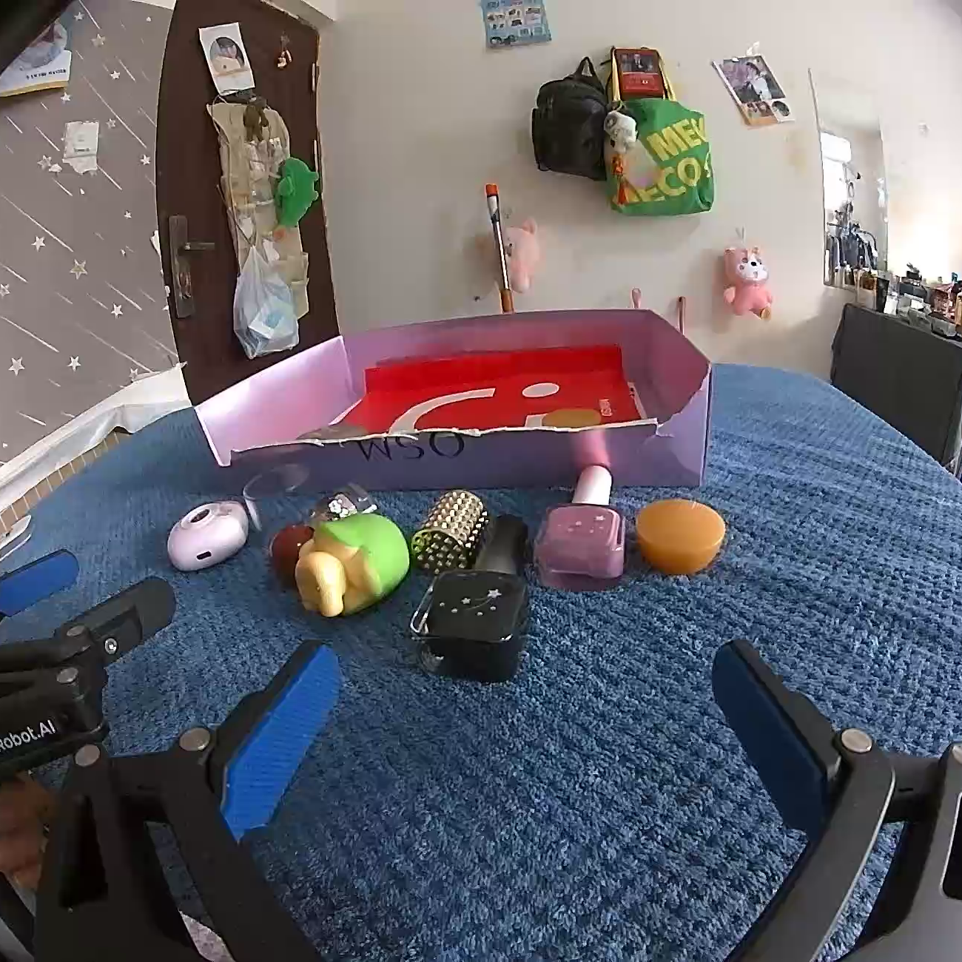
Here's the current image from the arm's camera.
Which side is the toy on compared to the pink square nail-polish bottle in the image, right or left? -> left
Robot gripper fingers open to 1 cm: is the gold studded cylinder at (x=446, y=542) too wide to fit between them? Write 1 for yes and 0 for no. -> 1
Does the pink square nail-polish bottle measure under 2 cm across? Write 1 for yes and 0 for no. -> 0
